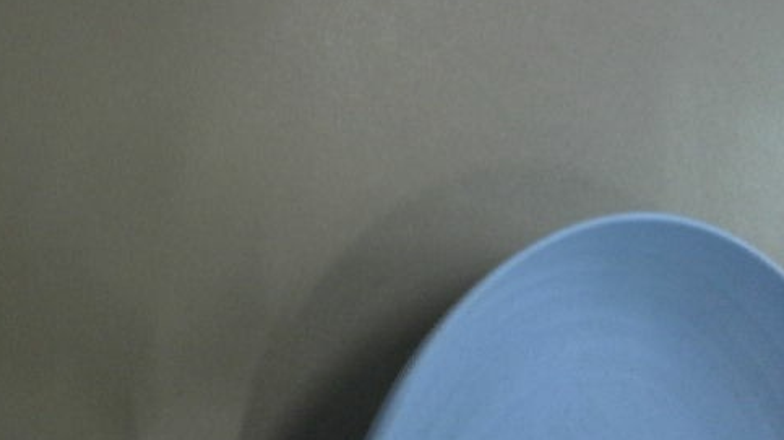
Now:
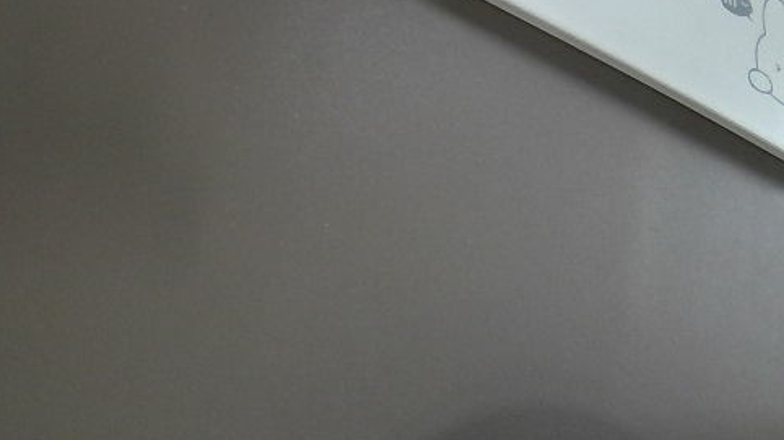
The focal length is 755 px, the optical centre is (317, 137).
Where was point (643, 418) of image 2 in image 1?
[687, 206]
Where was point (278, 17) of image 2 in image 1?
out of view
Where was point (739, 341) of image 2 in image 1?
out of view
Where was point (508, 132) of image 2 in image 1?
out of view
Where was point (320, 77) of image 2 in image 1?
out of view
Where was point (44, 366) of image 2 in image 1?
out of view
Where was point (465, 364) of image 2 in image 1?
[485, 104]
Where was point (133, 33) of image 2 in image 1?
out of view
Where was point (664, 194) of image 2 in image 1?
out of view
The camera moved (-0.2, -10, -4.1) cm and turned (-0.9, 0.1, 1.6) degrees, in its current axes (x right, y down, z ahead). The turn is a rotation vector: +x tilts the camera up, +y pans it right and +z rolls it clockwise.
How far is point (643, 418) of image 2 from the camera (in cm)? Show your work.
In image 1: (687, 206)
Lens distortion: small
With the camera's turn undone = (687, 206) rotated by (0.9, -0.1, -1.6) degrees = (687, 184)
Disparity in y = 184 - 418 = -234 px
Pixels from centre = 184 - 137 = 47 px
Depth = (focal length * move down - pixels from centre * move ahead) / disparity = (755 * (-10) - 47 * (-4.1)) / (-234) = (-7550 - (-192.7)) / (-234) = -7357.3 / (-234) = 31.4 cm
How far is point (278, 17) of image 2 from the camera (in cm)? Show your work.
In image 1: out of view, so can't triangulate
Depth by eye: about 27.5 cm
